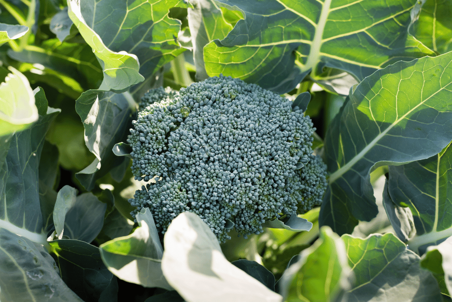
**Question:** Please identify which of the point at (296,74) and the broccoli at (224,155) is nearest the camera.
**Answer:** The broccoli at (224,155)

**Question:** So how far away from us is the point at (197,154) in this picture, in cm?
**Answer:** 26.7 cm

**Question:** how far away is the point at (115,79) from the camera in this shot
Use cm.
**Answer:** 27.8 cm

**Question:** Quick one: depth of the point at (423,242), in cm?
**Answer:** 28.7 cm

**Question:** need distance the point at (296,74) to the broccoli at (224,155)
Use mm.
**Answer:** 121 mm

